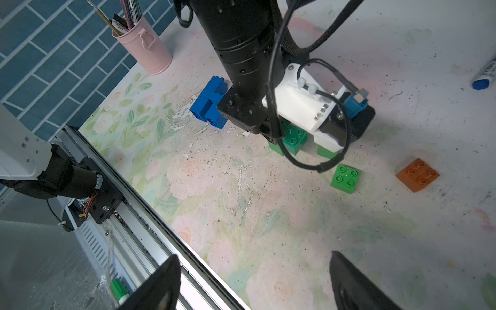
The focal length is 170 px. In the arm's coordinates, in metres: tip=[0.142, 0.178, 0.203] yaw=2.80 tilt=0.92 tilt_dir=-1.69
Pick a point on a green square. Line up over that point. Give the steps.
Green square: at (345, 179)
Going straight down, the gripper lands at: (287, 250)
Offset right in the image ≈ 0.095 m
Offset up in the image ≈ 0.092 m
Image right, in the arm's axes = (cos(yaw), sin(yaw)) = (cos(2.80), sin(2.80)) = (-0.942, 0.335)
Image up, in the arm's axes = (-sin(yaw), cos(yaw)) = (-0.335, -0.942)
Move = offset right · image right + offset up · image up = 0.095 · (-0.942, 0.335) + 0.092 · (-0.335, -0.942) = (-0.120, -0.055) m
New position = tip + move = (0.142, 0.178) + (-0.120, -0.055) = (0.022, 0.123) m
Length of the move = √((-0.120)² + (-0.055)²) = 0.132 m
Lined up already (within 0.02 m)? 0.132 ≥ 0.02, so no
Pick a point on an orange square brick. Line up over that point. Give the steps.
Orange square brick: at (417, 176)
Going straight down, the gripper lands at: (287, 250)
Offset right in the image ≈ 0.183 m
Offset up in the image ≈ 0.087 m
Image right, in the arm's axes = (cos(yaw), sin(yaw)) = (cos(2.80), sin(2.80)) = (-0.942, 0.335)
Image up, in the arm's axes = (-sin(yaw), cos(yaw)) = (-0.335, -0.942)
Move = offset right · image right + offset up · image up = 0.183 · (-0.942, 0.335) + 0.087 · (-0.335, -0.942) = (-0.202, -0.021) m
New position = tip + move = (0.142, 0.178) + (-0.202, -0.021) = (-0.060, 0.157) m
Length of the move = √((-0.202)² + (-0.021)²) = 0.203 m
Lined up already (within 0.02 m)? 0.203 ≥ 0.02, so no
